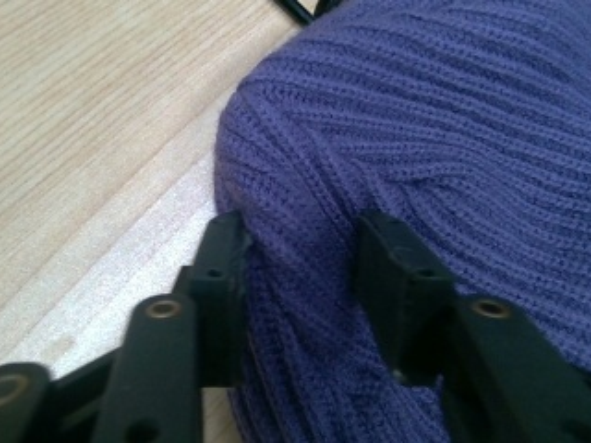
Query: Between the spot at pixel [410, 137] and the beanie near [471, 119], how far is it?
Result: around 0.9 inches
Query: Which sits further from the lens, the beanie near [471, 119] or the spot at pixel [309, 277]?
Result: the beanie near [471, 119]
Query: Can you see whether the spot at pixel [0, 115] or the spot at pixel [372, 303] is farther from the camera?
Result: the spot at pixel [0, 115]
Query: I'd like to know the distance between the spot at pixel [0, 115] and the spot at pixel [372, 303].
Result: around 4.6 inches
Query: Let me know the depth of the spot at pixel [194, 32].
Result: around 4.9 inches
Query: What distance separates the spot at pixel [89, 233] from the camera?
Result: around 4.4 inches
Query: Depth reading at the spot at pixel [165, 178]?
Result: around 4.6 inches
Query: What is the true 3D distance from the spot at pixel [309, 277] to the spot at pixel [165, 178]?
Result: around 2.1 inches
